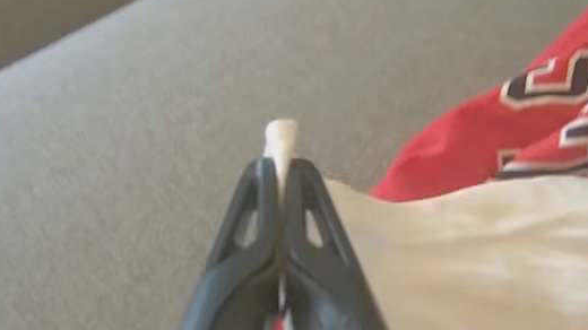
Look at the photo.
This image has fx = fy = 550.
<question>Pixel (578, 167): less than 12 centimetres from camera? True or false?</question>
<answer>false</answer>
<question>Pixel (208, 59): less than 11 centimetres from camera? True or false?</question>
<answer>false</answer>
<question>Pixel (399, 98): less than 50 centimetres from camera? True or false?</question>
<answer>true</answer>
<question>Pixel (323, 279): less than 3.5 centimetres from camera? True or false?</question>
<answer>false</answer>
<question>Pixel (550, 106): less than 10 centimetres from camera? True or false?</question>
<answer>false</answer>
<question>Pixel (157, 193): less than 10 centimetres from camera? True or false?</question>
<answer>false</answer>
